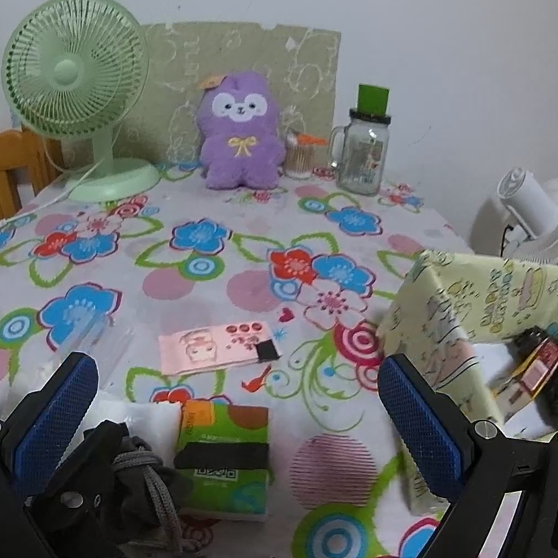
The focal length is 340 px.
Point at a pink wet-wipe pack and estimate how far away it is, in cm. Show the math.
Location: (238, 343)
Endpoints: (160, 356), (273, 338)
Size in the image = sqrt((273 - 160)**2 + (356 - 338)**2) = 114 px
Real size ~ 9.1 cm
Distance from the camera = focal length * real size / size in the image = 340 * 9.1 / 114 = 27.1 cm
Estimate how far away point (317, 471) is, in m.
0.179
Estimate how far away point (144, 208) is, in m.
0.479
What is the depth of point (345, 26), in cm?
50.4
